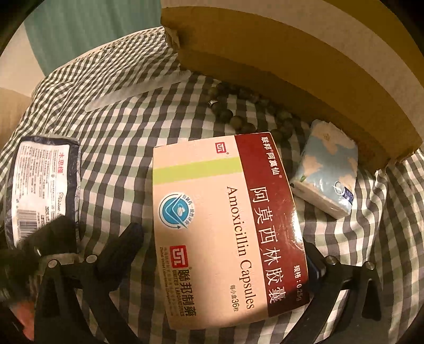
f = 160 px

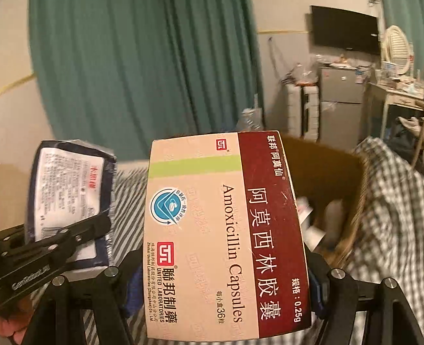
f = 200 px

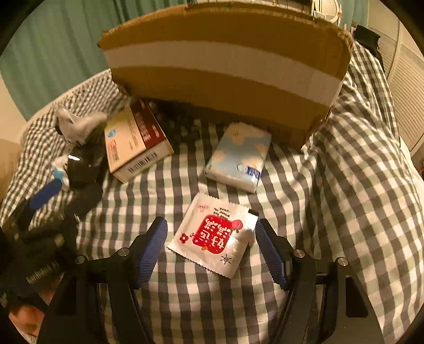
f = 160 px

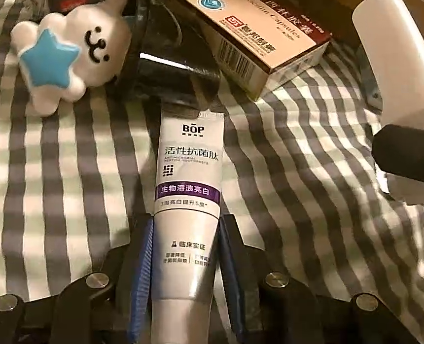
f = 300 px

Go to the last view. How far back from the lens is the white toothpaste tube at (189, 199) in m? 0.111 meters.
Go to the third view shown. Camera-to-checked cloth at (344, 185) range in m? 0.109 meters.
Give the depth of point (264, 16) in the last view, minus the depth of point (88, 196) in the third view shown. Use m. 0.072 meters.
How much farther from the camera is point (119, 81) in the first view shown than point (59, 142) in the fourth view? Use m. 0.055 meters.
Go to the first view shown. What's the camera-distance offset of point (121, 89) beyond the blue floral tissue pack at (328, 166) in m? 0.081 meters.
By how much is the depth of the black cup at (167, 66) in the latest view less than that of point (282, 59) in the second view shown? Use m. 1.551 meters.
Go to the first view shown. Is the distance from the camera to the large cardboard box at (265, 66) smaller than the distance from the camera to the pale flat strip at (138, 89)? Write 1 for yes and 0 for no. 1
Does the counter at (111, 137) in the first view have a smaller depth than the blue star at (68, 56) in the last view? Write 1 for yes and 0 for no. 0
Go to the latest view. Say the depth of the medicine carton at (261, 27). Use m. 0.167 meters.
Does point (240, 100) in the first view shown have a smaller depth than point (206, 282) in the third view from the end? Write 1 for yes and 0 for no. 0
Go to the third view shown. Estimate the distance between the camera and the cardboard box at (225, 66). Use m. 0.117 meters.
